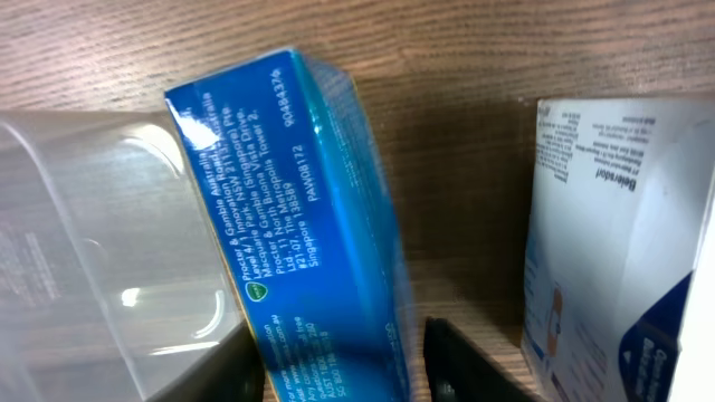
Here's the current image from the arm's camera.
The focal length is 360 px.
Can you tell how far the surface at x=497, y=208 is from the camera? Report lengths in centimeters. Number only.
14.6
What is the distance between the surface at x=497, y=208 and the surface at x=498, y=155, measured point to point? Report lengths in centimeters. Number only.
2.1
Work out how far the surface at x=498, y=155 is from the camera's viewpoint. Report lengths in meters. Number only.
0.140
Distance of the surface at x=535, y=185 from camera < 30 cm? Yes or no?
Yes.
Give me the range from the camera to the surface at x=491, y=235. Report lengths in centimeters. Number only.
14.9
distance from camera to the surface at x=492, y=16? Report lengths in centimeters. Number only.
12.8
